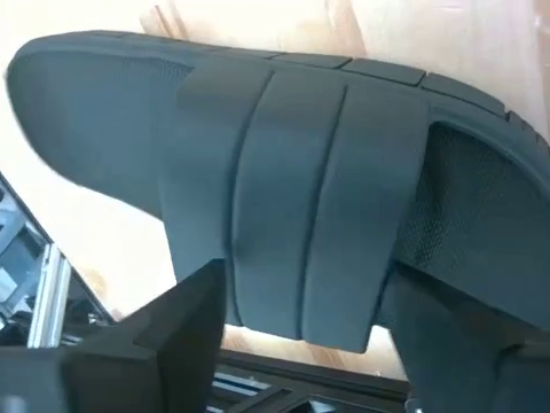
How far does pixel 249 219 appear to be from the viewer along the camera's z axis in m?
0.104

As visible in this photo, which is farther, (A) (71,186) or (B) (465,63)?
(A) (71,186)

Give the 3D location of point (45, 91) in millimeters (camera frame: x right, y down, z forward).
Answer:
(-109, -55, 174)

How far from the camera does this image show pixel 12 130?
265 millimetres

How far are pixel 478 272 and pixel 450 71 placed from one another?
0.064 metres

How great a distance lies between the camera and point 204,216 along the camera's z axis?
0.108 meters

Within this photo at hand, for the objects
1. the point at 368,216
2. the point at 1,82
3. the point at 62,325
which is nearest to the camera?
the point at 368,216

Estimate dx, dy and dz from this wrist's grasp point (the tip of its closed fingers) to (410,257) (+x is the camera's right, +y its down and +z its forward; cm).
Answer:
(3.7, -0.1, 1.9)

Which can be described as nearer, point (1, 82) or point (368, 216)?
point (368, 216)

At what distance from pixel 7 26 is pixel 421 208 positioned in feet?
0.774

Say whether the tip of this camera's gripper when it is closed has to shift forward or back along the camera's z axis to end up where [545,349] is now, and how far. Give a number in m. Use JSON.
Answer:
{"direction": "back", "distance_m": 0.051}

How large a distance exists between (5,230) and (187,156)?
1907mm

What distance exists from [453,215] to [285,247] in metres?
0.055

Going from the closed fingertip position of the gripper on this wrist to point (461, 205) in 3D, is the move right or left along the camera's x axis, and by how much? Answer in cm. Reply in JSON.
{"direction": "right", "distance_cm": 4.8}

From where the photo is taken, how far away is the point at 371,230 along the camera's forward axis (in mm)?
94

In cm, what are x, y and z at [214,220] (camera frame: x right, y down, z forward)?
(-1.7, 0.4, 10.8)

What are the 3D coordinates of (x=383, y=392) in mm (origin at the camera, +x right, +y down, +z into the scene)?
(60, 103, 205)

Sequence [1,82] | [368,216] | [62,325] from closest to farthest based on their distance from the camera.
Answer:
[368,216] < [1,82] < [62,325]

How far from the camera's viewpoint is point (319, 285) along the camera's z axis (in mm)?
106

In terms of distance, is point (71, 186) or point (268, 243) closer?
point (268, 243)

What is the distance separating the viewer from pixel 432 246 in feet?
0.407

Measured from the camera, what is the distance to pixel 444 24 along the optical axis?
0.346 ft

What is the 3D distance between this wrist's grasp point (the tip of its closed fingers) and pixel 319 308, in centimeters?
1.2

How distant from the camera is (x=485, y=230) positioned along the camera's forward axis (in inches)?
4.52

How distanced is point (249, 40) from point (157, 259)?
0.176 m

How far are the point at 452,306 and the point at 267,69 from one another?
0.077 m

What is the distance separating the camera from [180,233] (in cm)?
11.4
